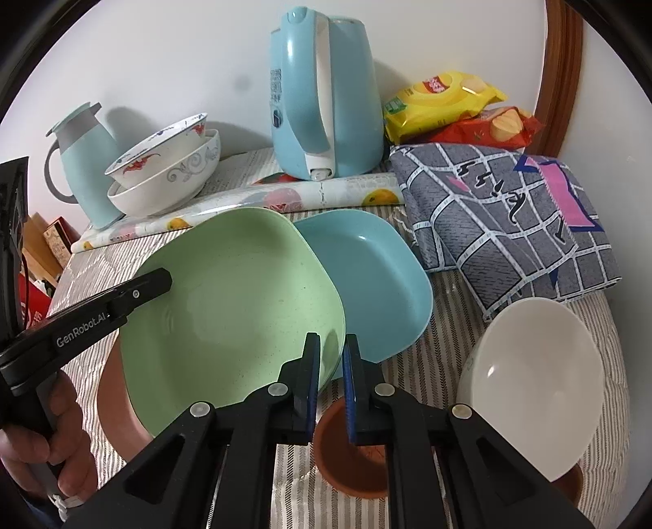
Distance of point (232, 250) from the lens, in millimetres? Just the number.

181

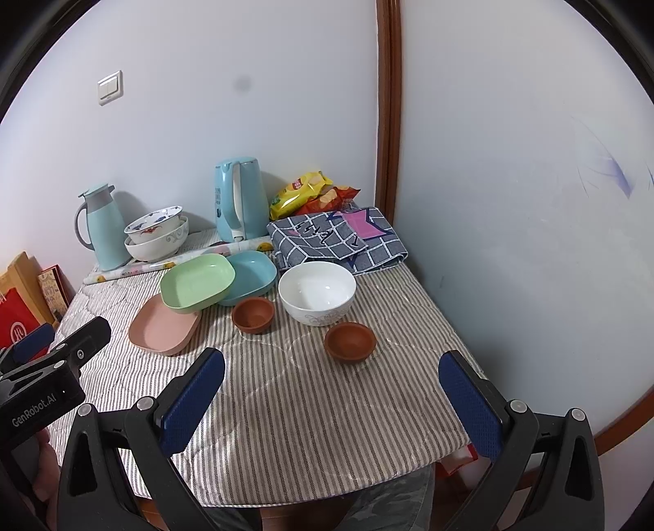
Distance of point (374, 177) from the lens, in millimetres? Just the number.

760

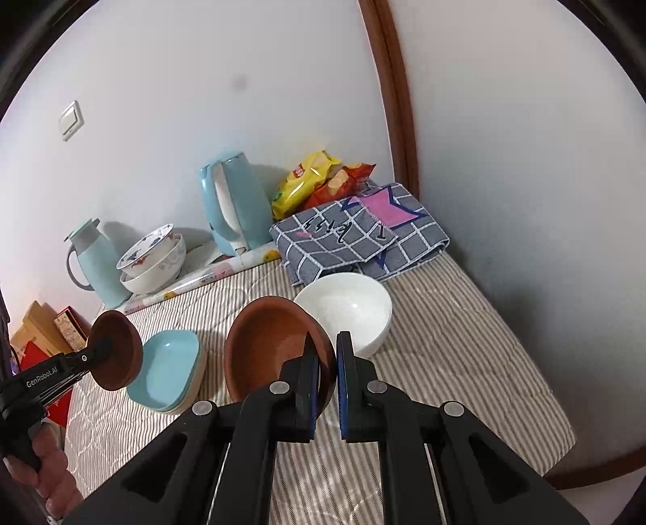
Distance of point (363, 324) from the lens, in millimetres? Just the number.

309

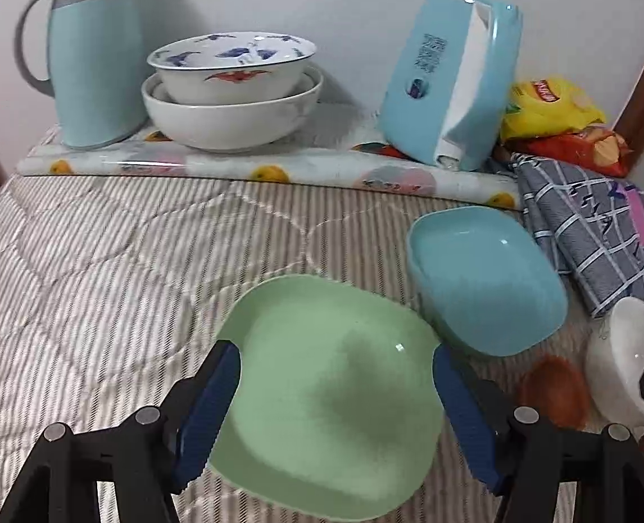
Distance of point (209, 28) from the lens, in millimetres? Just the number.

361

